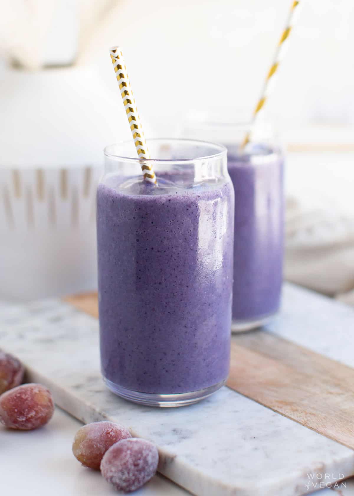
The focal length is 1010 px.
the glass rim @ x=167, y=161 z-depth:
19.8 in
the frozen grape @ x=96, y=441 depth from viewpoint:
19.1 in
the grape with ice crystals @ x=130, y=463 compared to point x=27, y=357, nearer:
the grape with ice crystals @ x=130, y=463
